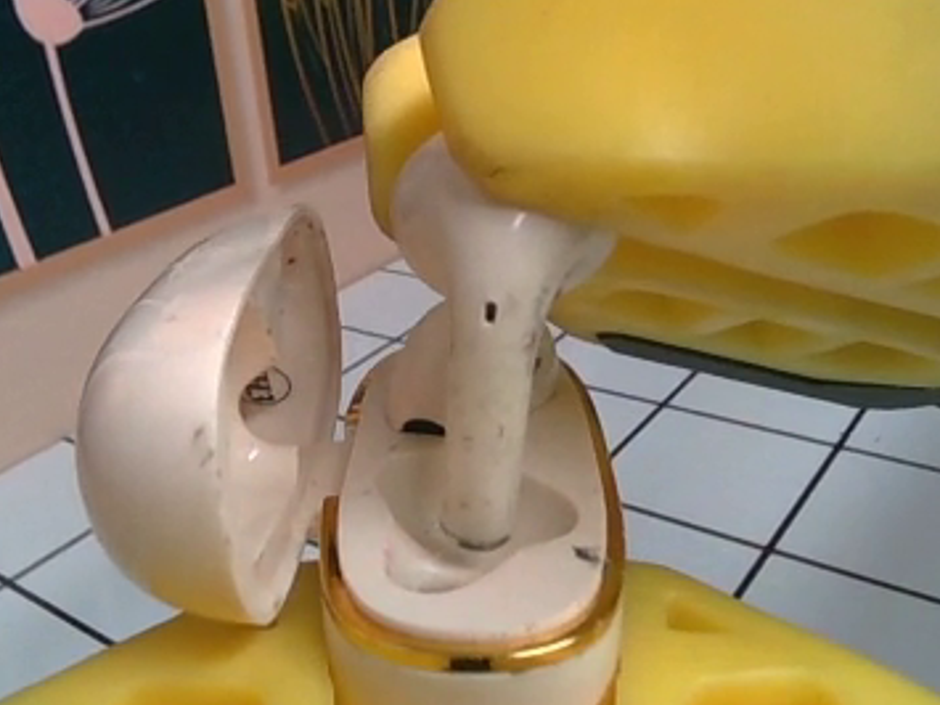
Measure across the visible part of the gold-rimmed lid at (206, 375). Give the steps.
Physical span ≈ 2.9 cm
Endpoints: (200, 244), (218, 620)
Span in the image = √((218 − 200)² + (620 − 244)²) = 376 px
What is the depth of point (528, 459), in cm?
8.2
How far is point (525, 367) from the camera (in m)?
0.071
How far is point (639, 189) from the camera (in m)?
0.065
